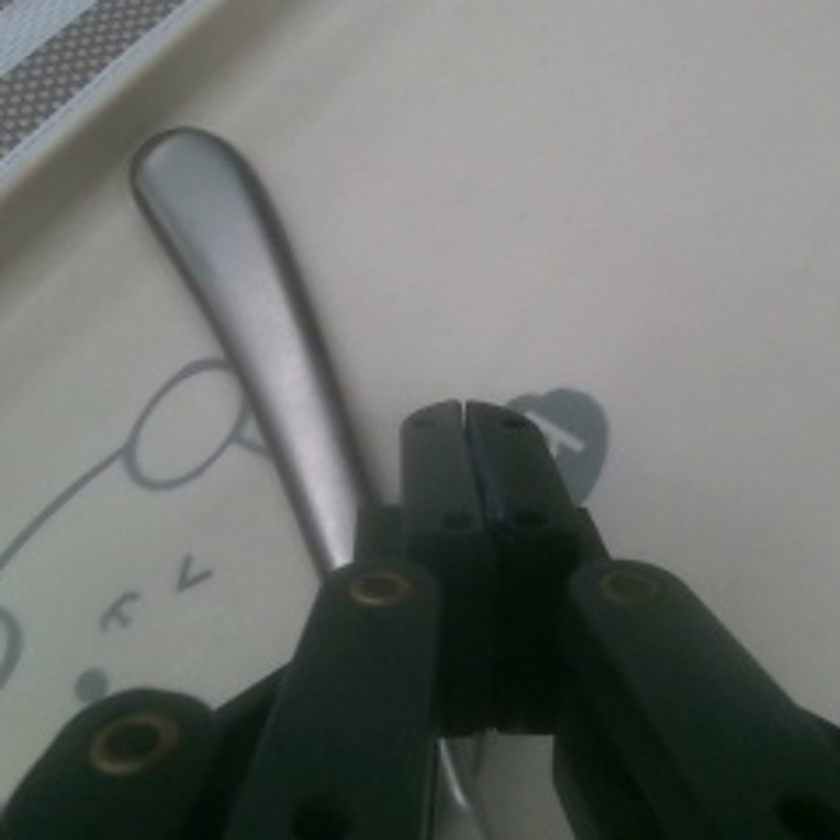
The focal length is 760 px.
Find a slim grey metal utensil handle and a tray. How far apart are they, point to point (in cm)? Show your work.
Slim grey metal utensil handle: at (201, 194), depth: about 11.9 cm
Tray: at (729, 218), depth: about 12.7 cm
Offset in the image plane: about 8.6 cm
Depth offset = 12.7 - 11.9 = 0.8 cm
Total distance = sqrt(offset in the image plane^2 + depth offset^2) = sqrt(8.6^2 + 0.8^2) = 8.6 cm
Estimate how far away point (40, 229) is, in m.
0.116
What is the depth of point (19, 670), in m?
0.105
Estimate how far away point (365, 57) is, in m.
0.129
